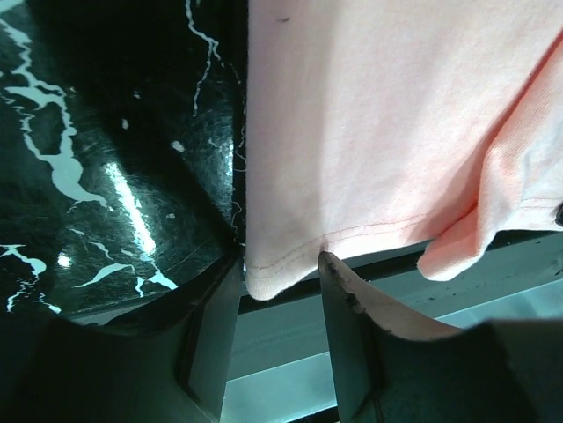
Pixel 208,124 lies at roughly 9.5 cm from the camera.
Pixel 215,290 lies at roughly 9.9 cm from the camera.
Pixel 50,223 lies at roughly 10.5 cm from the camera.
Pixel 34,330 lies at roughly 3.4 cm from the camera.
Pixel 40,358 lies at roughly 3.5 cm from the camera.
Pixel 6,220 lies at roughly 9.9 cm from the camera.
